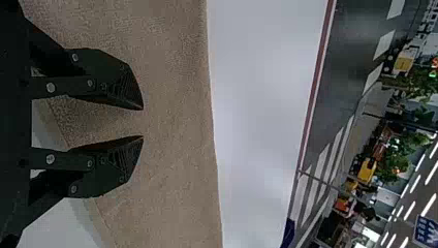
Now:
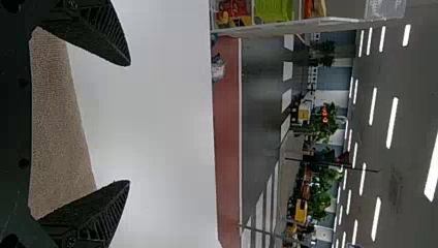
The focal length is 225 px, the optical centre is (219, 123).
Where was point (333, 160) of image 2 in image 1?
[427, 124]
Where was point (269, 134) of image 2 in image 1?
[350, 84]
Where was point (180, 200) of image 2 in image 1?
[270, 148]
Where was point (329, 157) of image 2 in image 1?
[423, 120]
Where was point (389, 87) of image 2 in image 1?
out of view
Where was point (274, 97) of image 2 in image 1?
[369, 40]
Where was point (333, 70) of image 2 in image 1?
out of view
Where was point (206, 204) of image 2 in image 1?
[290, 153]
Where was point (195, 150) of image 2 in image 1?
[292, 101]
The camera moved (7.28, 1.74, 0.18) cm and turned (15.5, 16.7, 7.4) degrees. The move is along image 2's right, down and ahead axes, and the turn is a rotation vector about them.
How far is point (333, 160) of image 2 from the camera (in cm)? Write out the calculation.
Match in image 1: (427, 124)
Lens distortion: small
With the camera's turn undone = (427, 124) rotated by (-15.5, -16.7, -7.4) degrees = (334, 162)
Parallax in y = 162 - 160 = 2 px, too small to triangulate
Estimated depth ≈ 640.1 cm
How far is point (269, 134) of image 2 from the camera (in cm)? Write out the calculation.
Match in image 1: (350, 84)
Lens distortion: small
With the camera's turn undone = (350, 84) rotated by (-15.5, -16.7, -7.4) degrees = (270, 136)
Parallax in y = 136 - 134 = 2 px, too small to triangulate
Estimated depth ≈ 536.8 cm
